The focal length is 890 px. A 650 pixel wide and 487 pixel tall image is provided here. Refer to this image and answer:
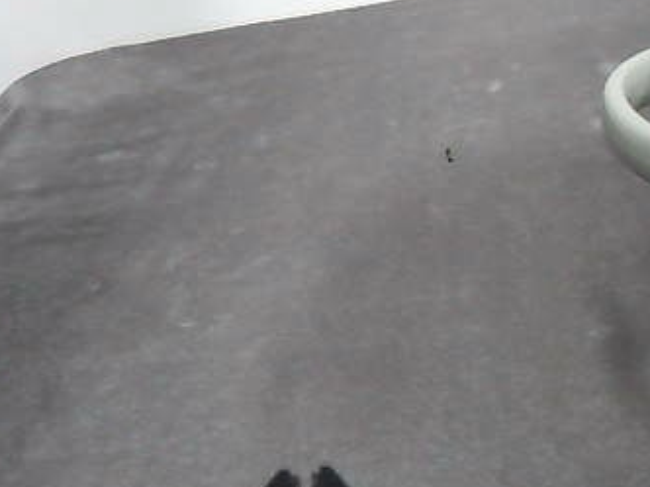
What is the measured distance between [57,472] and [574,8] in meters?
0.48

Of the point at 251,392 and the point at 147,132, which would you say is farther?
the point at 147,132

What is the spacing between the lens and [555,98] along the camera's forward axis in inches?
20.20

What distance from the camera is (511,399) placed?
30.9cm

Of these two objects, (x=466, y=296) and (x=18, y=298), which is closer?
(x=466, y=296)

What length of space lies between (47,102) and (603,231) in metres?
0.49

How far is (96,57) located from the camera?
790 mm

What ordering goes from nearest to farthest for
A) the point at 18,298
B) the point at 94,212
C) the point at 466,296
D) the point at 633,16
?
the point at 466,296 → the point at 18,298 → the point at 94,212 → the point at 633,16

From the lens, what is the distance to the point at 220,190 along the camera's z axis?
49.7 centimetres

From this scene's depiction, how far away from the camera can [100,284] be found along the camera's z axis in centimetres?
43.5

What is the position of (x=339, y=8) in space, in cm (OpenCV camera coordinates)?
(1.2, -19.0, 72.8)

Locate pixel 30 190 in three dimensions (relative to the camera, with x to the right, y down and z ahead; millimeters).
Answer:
(-183, -33, 554)

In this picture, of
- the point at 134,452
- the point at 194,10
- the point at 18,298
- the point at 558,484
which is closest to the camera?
the point at 558,484

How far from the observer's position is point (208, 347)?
14.64 inches

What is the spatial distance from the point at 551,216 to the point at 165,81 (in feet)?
1.28

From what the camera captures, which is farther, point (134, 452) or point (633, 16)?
point (633, 16)

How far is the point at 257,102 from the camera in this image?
0.61 meters

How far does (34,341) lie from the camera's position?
0.40 meters

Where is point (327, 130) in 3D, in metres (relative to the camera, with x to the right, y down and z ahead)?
(0.002, -0.069, 0.544)

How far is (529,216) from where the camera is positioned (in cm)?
40.9

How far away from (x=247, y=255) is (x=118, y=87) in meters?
0.34

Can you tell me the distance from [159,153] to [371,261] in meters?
0.21

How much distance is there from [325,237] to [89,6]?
1.363ft
